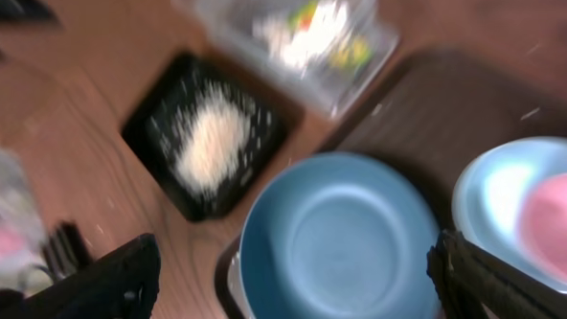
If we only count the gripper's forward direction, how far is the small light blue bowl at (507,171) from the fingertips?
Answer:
18.4 cm
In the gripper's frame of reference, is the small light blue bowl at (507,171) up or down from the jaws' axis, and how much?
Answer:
down by 7.3 cm
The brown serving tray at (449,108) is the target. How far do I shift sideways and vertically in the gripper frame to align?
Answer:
right by 17.8 cm; down by 3.6 cm
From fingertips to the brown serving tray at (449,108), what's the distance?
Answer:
32.0 cm
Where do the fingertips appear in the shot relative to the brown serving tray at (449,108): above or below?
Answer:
below
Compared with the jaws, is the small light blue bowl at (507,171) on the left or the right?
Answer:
right
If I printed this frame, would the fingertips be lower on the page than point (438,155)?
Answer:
yes
